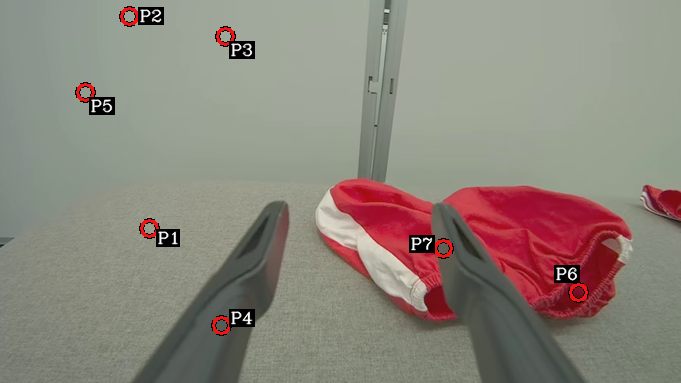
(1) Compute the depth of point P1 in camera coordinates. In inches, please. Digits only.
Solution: 15.9
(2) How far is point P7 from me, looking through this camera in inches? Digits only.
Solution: 3.7
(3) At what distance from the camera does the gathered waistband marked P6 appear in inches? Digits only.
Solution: 10.9
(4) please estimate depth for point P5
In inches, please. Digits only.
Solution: 30.6
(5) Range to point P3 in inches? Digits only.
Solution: 29.5
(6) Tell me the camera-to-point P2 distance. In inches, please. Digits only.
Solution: 28.4
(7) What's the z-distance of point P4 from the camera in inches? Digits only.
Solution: 2.6
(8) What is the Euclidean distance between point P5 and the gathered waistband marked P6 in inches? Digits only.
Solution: 38.2
